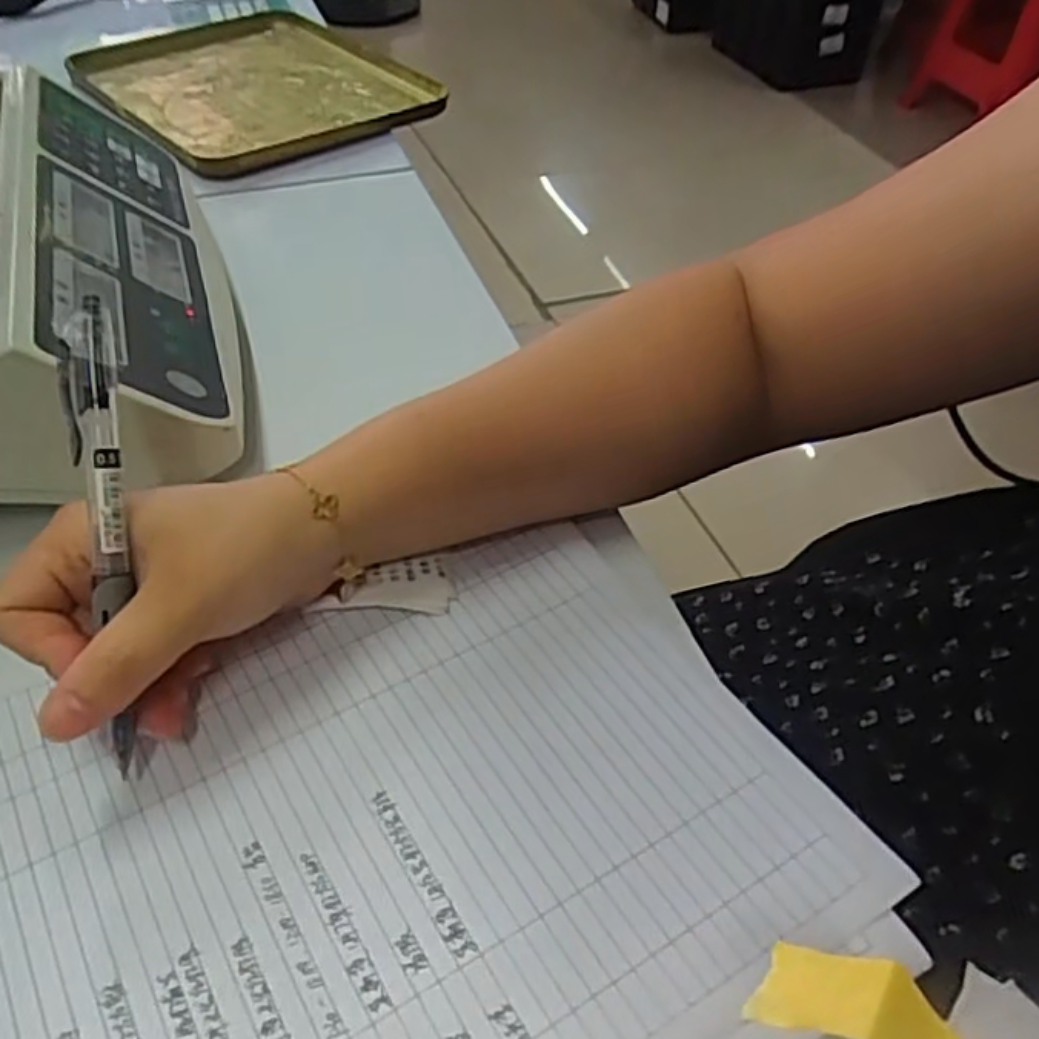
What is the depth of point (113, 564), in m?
0.263
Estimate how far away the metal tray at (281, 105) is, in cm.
68.8
